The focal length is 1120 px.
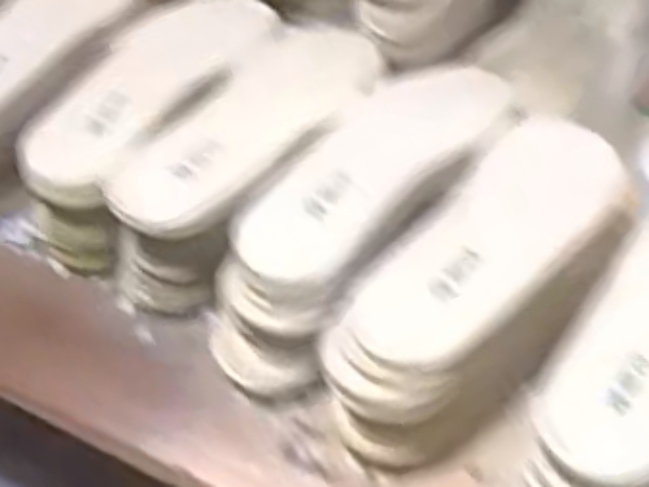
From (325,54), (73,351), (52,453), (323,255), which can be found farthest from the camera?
(52,453)

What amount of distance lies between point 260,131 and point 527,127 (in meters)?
0.173

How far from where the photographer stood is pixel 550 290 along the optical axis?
2.129 ft

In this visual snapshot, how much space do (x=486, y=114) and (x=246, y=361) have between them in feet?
0.765

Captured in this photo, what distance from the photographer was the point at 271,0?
0.880m

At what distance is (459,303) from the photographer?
64.0 cm

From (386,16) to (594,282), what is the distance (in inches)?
11.00

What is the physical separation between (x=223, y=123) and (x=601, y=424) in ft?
0.975

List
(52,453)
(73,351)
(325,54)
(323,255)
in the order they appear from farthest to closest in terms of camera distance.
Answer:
(52,453) > (325,54) > (73,351) > (323,255)

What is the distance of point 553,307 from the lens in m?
0.646

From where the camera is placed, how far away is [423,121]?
0.739m

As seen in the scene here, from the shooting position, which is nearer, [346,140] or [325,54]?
[346,140]

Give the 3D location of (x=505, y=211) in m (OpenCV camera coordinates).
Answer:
(0.106, -0.019, 0.674)

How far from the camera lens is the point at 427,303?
63.5 centimetres

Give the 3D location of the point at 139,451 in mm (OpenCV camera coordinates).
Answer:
(-111, 125, 677)

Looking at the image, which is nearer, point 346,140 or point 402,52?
point 346,140

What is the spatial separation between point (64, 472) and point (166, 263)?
564 millimetres

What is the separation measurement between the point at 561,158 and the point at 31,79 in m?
0.350

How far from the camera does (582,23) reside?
887 mm

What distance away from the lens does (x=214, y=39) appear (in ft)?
2.586

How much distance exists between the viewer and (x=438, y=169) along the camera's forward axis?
70.7 cm

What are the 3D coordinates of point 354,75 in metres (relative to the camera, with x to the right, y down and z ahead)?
(0.021, -0.116, 0.775)
